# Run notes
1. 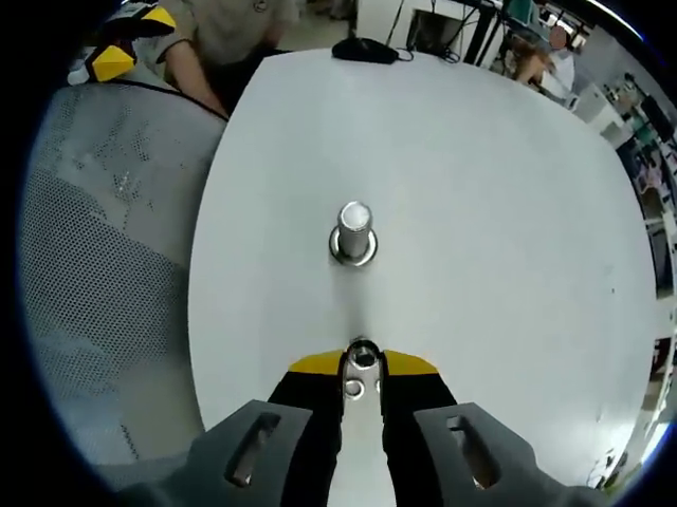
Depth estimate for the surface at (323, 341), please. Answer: It's 17 centimeters away.
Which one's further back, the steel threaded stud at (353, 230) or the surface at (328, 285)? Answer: That would be the surface at (328, 285).
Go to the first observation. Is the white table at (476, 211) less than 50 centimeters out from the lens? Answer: yes
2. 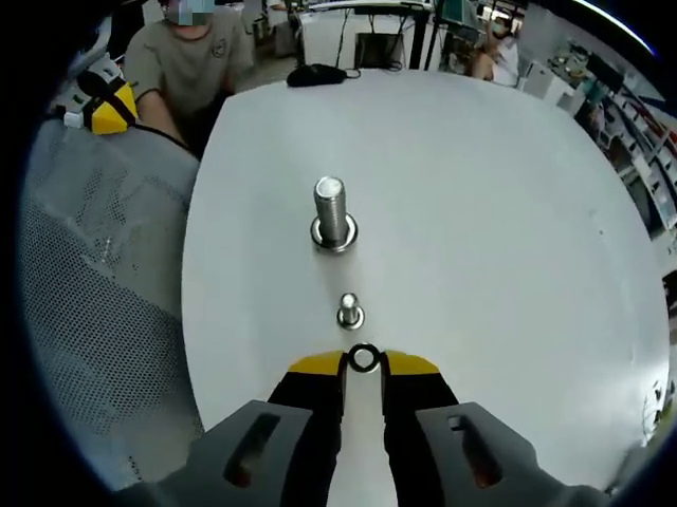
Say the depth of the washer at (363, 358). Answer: About 15 centimeters.
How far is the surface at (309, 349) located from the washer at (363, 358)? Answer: About 4 centimeters.
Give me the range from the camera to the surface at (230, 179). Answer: It's about 23 centimeters away.
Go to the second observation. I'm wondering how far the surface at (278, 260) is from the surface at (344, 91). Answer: Roughly 32 centimeters in a straight line.
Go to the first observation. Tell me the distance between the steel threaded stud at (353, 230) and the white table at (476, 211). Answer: Somewhere around 15 centimeters.
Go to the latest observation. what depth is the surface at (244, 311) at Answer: The depth is 17 centimeters.
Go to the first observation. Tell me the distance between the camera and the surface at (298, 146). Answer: It's 21 centimeters away.
